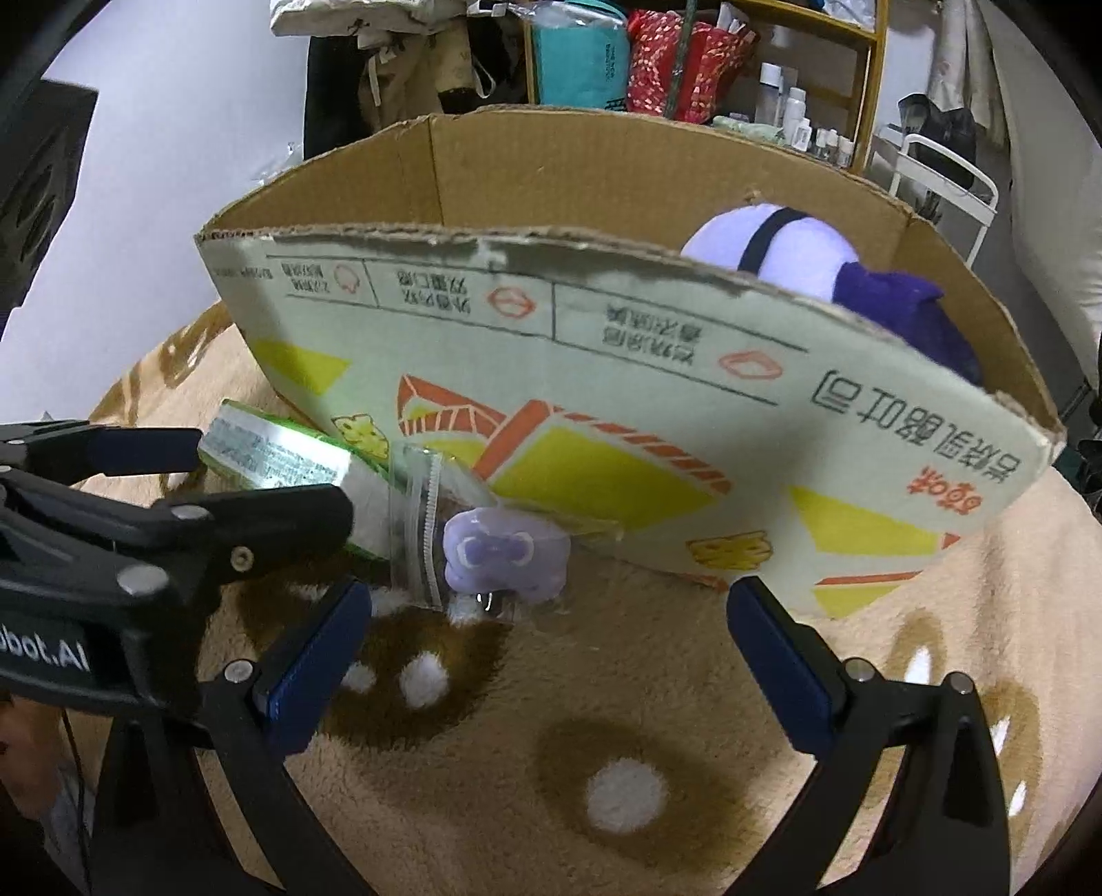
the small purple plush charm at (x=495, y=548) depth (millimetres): 123
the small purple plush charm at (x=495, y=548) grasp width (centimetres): 2.5
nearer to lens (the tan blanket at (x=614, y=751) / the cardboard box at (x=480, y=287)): cardboard box
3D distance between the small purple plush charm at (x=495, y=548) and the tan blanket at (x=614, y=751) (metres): 0.076
